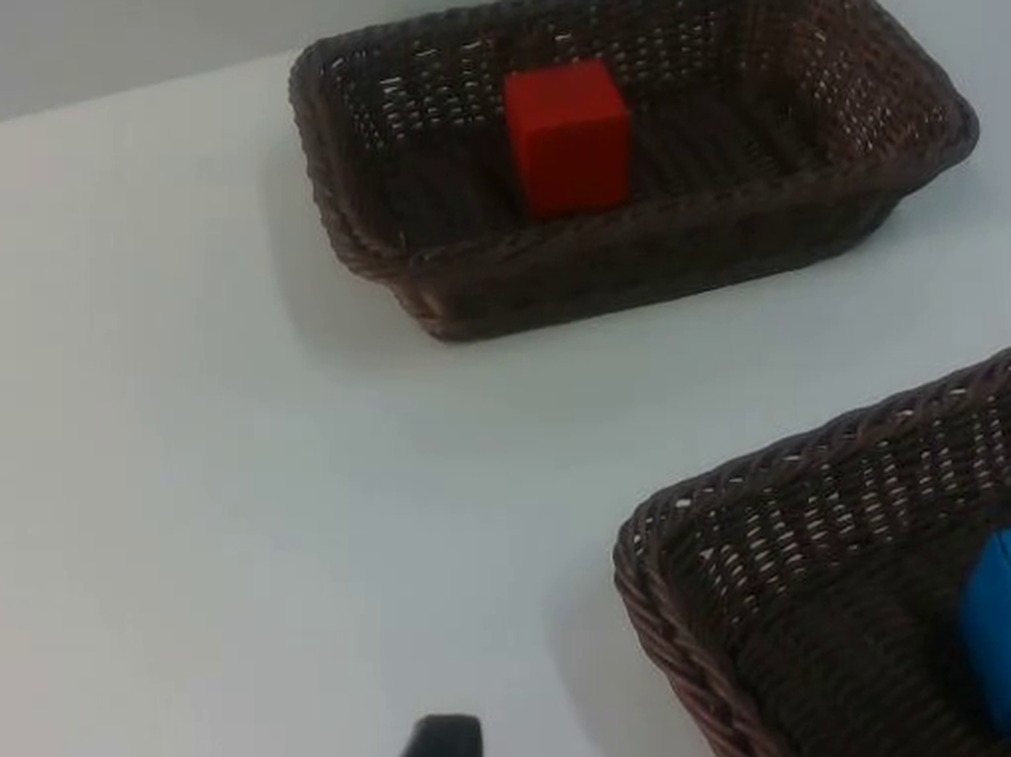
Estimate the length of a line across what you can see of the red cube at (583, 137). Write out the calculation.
Actual size ≈ 5.5 cm
Opposite edges: (513, 151), (629, 128)
Size in pixels = √((629 − 513)² + (151 − 128)²) = 118 px
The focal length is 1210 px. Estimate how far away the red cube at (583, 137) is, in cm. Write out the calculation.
Distance = focal length × actual size ÷ size in pixels = 1210 × 5.5 ÷ 118 = 56.4 cm
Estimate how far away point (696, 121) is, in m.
0.641
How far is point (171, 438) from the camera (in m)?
0.537
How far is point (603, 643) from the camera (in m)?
0.457
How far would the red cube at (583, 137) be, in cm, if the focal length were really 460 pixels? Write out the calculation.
Distance = focal length × actual size ÷ size in pixels = 460 × 5.5 ÷ 118 = 21.4 cm
